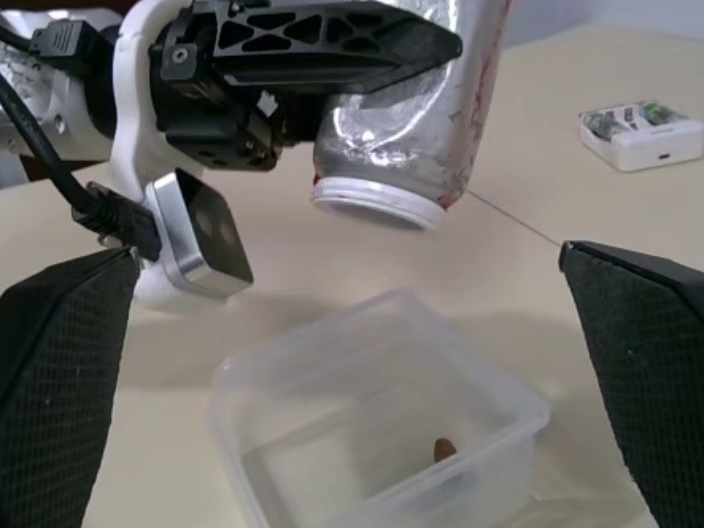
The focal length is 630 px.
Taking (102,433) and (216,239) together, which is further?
(216,239)

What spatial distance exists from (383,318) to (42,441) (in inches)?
10.76

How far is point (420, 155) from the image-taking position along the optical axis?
0.581ft

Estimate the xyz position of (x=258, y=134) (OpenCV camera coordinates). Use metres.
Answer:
(-0.032, -0.044, 0.209)

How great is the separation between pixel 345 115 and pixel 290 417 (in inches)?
6.37

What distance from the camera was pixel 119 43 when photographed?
7.70 inches

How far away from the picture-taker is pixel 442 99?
17.6cm

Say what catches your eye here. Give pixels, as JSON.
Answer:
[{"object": "shallow square clear plastic box", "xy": [377, 462]}, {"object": "small clear plastic jar", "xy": [410, 132]}]

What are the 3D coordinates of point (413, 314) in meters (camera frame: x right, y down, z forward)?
(0.031, 0.025, 0.327)

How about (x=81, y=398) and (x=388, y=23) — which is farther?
(x=388, y=23)

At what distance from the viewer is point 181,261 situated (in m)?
0.19

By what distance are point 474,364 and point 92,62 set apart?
0.20 metres

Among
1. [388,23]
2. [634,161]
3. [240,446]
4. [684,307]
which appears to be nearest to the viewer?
[684,307]

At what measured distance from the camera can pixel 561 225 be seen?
41.6 centimetres

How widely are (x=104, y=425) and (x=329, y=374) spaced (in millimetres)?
239

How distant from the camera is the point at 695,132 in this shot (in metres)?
0.46

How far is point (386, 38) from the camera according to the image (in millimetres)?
175

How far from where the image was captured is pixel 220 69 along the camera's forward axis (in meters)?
0.19
